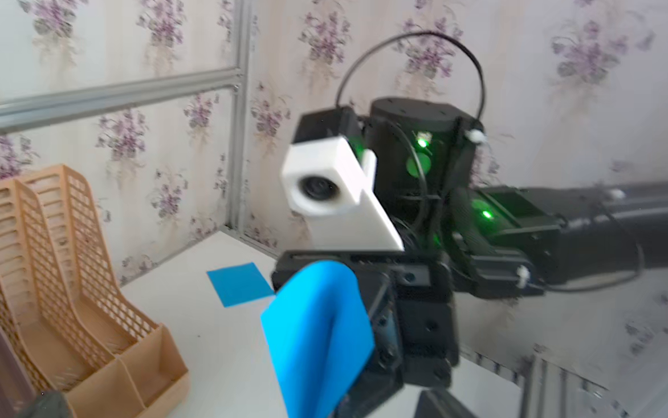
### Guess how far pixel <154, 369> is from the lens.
22 inches

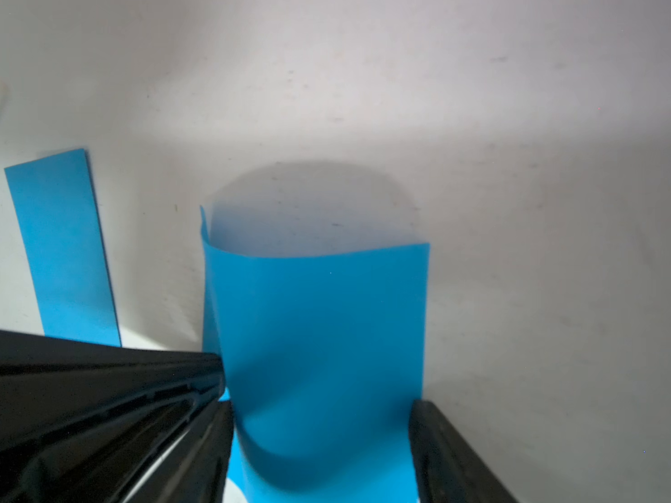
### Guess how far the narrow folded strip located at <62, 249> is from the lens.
6 inches

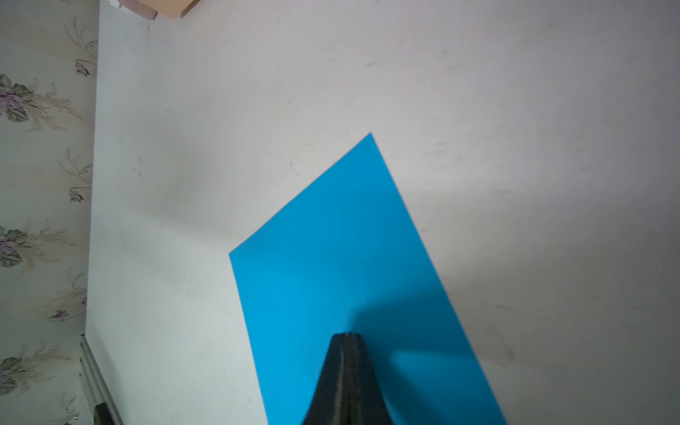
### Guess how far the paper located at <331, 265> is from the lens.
4 inches

